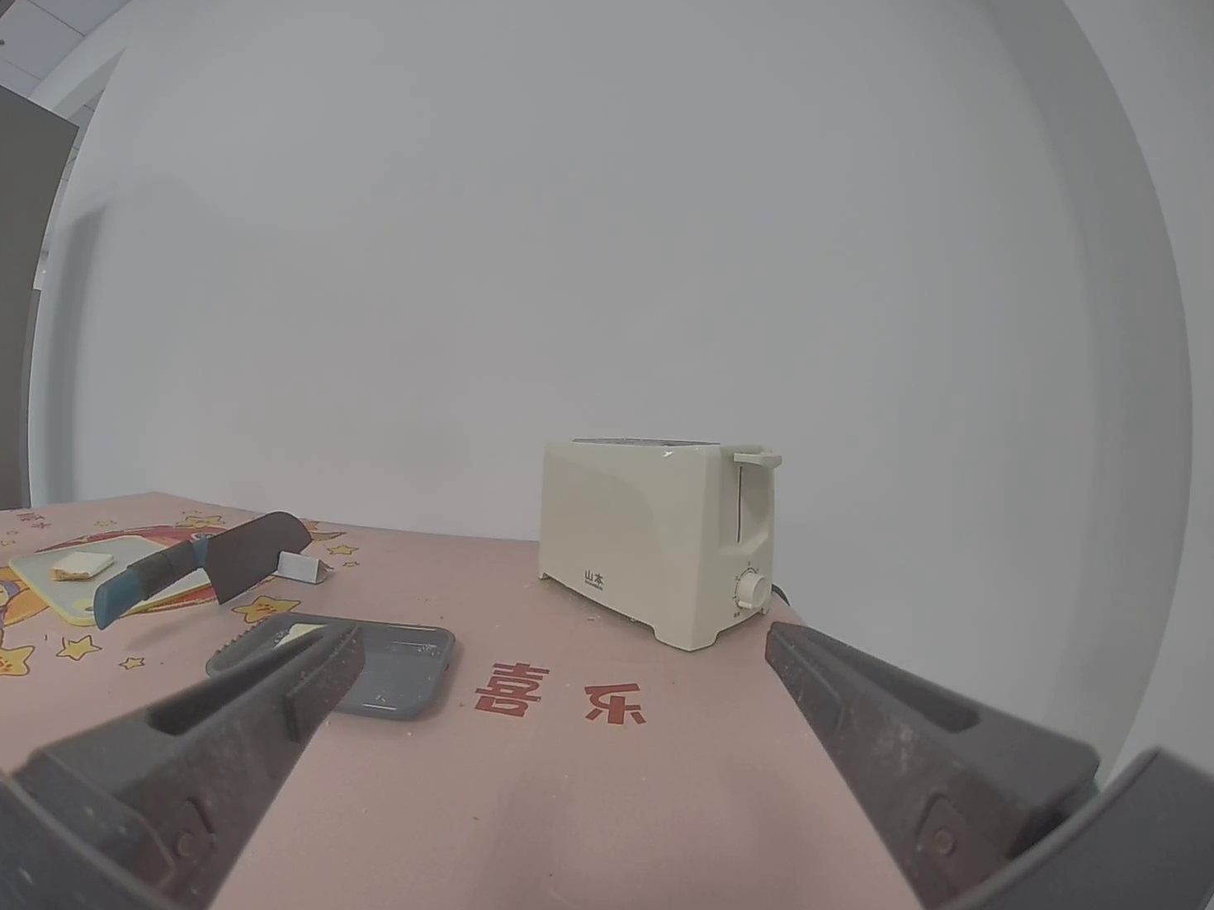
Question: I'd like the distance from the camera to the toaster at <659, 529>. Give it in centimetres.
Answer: 33.9

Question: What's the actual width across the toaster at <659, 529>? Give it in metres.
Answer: 0.157

